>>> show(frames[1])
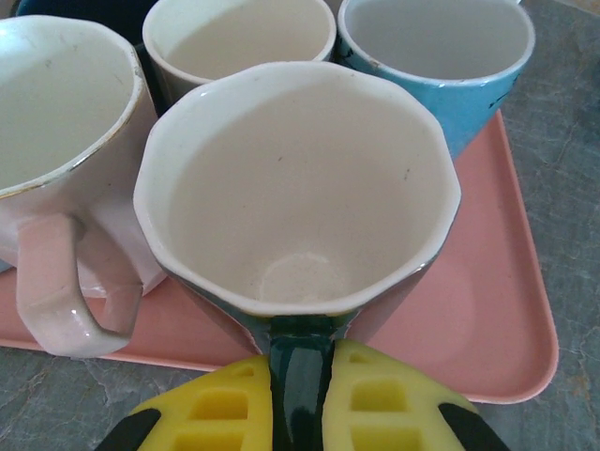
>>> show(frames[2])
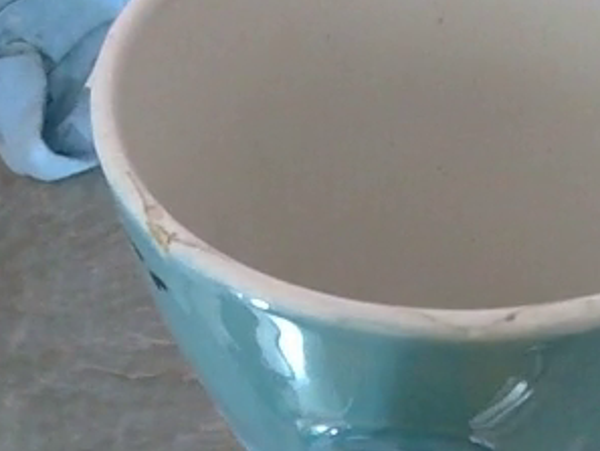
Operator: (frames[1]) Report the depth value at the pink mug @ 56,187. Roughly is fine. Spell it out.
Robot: ten centimetres
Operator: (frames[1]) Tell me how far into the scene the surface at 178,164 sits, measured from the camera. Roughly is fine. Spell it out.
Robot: eleven centimetres
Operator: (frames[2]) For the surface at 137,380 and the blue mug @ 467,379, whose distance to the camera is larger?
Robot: the surface at 137,380
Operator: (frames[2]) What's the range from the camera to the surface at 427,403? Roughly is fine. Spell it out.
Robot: seven centimetres
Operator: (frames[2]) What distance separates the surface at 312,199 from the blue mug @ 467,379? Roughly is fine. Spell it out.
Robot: seven centimetres
